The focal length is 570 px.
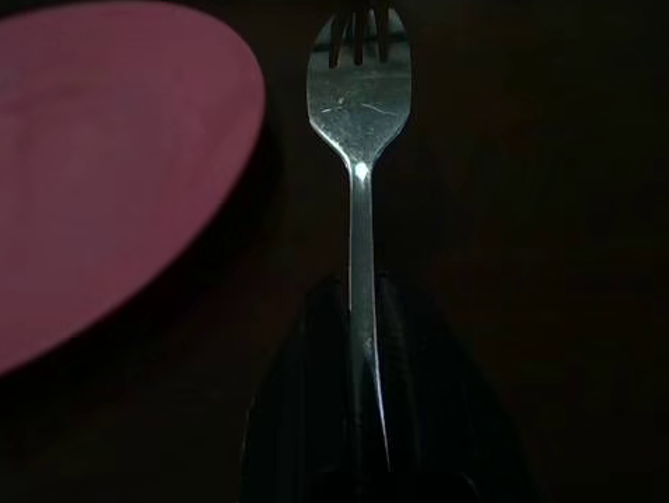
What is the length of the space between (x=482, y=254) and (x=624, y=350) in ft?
0.13

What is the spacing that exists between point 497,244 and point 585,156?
0.05 metres

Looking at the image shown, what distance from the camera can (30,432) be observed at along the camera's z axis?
140 millimetres

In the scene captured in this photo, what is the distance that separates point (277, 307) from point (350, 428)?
8.8 centimetres

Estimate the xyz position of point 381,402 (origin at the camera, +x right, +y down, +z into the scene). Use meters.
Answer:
(0.006, 0.020, 0.079)

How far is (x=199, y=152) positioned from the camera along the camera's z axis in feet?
0.63

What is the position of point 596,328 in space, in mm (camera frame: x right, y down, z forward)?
(63, 18, 142)

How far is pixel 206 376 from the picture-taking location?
14.5 centimetres

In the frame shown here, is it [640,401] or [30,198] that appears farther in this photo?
[30,198]

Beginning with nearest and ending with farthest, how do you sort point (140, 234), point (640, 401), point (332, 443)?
point (332, 443) < point (640, 401) < point (140, 234)

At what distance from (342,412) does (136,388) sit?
9.1cm

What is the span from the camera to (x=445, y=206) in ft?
0.56

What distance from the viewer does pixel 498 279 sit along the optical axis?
153 mm

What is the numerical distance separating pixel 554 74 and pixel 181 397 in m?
0.17

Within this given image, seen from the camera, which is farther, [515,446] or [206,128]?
[206,128]

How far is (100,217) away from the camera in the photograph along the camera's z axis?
18.5cm

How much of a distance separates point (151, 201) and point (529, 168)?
121 mm

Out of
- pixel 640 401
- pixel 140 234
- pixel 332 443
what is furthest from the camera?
pixel 140 234

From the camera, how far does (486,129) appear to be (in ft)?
0.62

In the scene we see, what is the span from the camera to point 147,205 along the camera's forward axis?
0.18 metres

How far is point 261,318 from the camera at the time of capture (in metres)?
0.15

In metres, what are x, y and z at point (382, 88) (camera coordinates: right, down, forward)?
(0.011, -0.037, 0.129)
